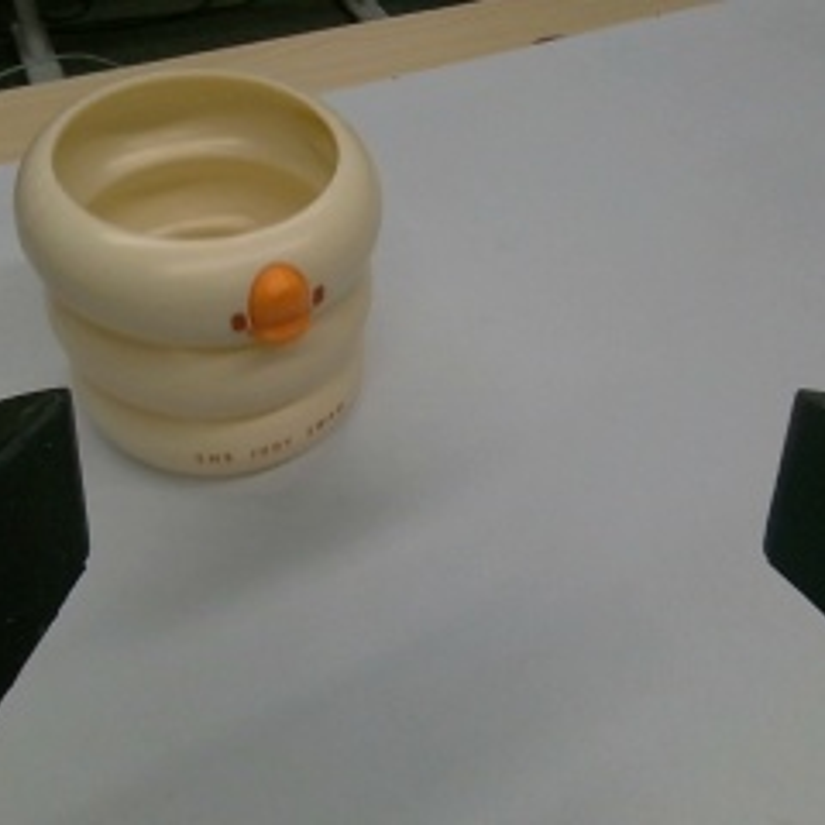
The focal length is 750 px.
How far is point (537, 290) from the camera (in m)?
0.33
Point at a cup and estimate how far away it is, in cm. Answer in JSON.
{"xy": [201, 287], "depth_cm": 18.6}
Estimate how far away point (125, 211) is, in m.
0.24
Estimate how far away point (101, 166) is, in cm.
22.9
